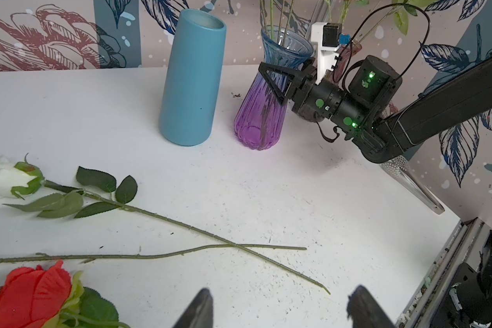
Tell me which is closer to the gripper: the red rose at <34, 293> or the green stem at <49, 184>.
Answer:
The red rose.
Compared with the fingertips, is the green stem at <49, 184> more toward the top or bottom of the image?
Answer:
Top.
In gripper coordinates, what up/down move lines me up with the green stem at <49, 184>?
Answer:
Down 116 mm.
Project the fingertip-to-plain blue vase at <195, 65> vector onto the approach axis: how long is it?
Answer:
366 mm.
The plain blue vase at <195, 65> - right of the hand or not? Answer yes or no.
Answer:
No.
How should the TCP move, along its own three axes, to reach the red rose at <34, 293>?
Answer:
Left 229 mm, down 136 mm, forward 105 mm.
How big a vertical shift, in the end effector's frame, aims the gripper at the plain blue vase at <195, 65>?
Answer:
Up 11 mm.
